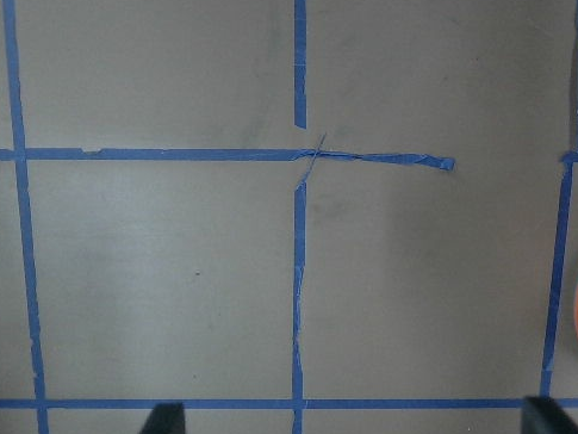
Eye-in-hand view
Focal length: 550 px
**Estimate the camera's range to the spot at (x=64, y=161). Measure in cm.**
About 49.2 cm

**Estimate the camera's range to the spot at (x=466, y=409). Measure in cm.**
About 53.2 cm

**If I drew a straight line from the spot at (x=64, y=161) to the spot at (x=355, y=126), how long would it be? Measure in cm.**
About 25.6 cm

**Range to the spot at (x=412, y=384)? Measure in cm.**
About 52.8 cm

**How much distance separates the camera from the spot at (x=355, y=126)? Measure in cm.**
About 48.1 cm

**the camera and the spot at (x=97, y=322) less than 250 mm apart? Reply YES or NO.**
NO

